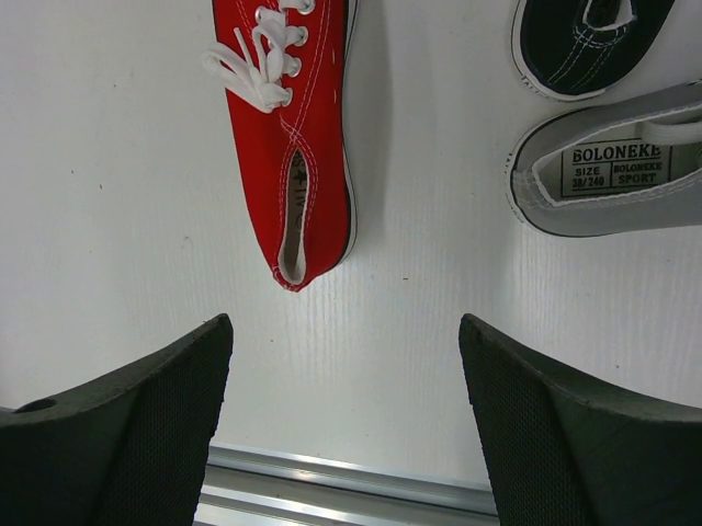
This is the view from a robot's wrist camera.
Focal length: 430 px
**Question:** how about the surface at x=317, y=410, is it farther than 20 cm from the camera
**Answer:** yes

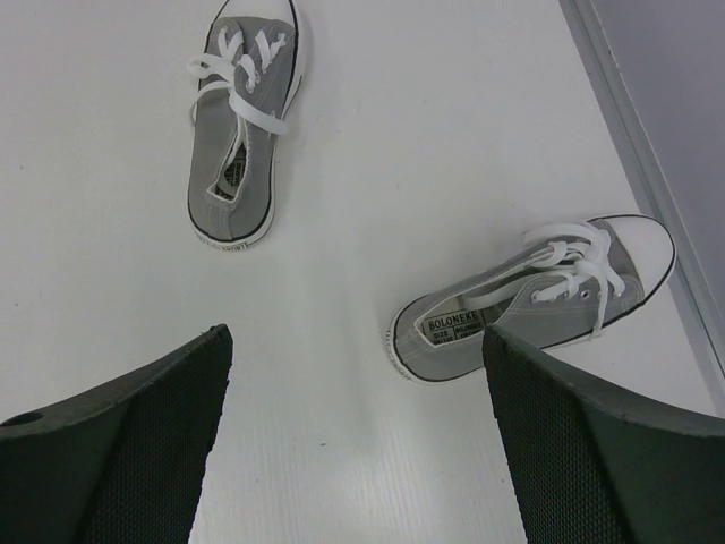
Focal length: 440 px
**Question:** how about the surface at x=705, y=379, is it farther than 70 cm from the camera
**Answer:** no

